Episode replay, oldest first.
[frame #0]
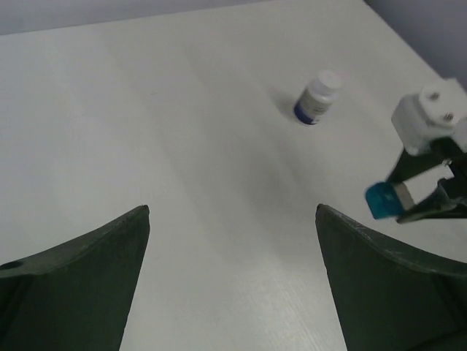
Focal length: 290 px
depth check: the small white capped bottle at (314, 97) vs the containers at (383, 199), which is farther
the small white capped bottle
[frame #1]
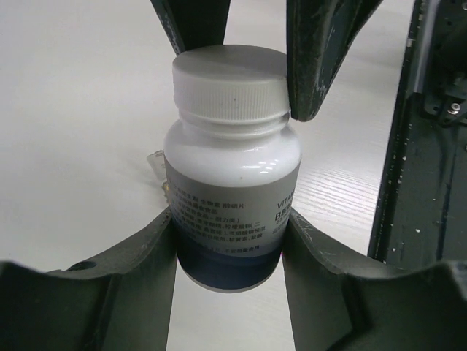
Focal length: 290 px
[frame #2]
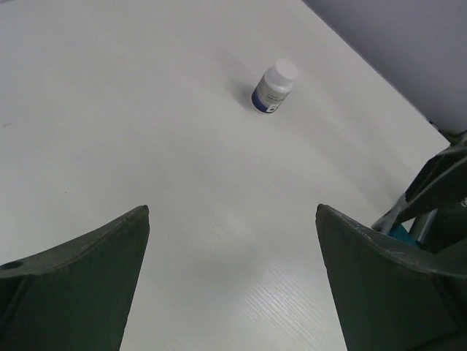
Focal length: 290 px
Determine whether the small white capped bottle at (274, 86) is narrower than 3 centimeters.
no
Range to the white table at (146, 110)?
around 42.1 centimeters
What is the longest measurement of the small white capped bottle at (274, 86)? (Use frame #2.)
around 9.2 centimeters
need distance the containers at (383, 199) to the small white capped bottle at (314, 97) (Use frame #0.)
around 19.8 centimeters
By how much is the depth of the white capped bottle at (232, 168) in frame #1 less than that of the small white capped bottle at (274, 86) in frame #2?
34.9 centimeters
